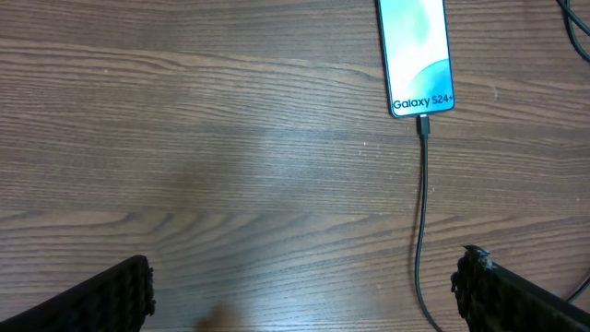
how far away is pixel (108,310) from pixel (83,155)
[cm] 28 cm
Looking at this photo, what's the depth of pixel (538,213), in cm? 36 cm
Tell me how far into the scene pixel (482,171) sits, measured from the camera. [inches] 14 in
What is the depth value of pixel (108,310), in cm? 7 cm
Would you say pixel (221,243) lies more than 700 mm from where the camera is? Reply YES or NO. NO
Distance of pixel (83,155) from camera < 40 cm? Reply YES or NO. YES
